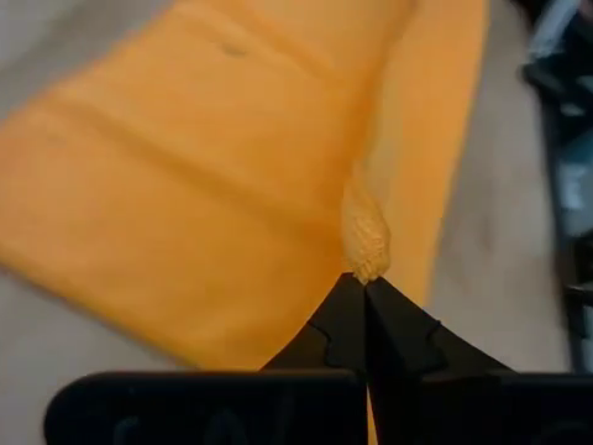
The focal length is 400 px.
[request] How far into the scene is the point at <526, 216>, counting from the camera? Report lengths in inches. Return JSON.
[reply] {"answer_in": 10.7}
[request] which of the point at <463, 177> and the point at <138, 169> does the camera see from farther away
Return JSON.
[reply] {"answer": "point at <463, 177>"}
[request] Is the point at <32, 401> more in the foreground than the point at <195, 100>? Return JSON.
[reply] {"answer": true}
[request] Compare the depth of the point at <268, 153> and the point at <551, 79>; which is closer to the camera? Return JSON.
[reply] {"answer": "point at <268, 153>"}
[request] How much is the distance from the point at <463, 177> to the point at <32, 401>? Report lengths in inches. Return JSON.
[reply] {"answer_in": 10.0}
